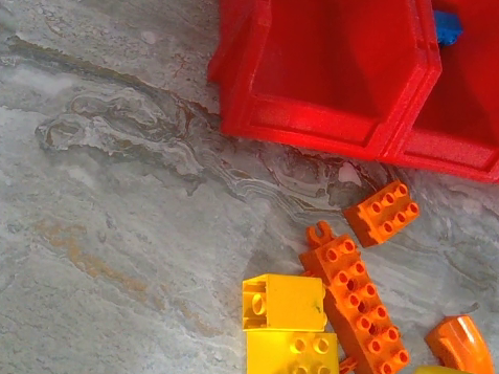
> In image coordinates, is the orange brick near (x=388, y=211) located right or left of the yellow brick near (x=278, y=302)?
right
> Does the orange brick near (x=388, y=211) have a width below 2 cm? Reply YES or NO.
NO
> Is the width of the yellow brick near (x=278, y=302) shorter than 1 cm? Reply YES or NO.
NO
> Which vertical direction in the frame gets the orange brick near (x=388, y=211) over to the yellow brick near (x=278, y=302)?
down
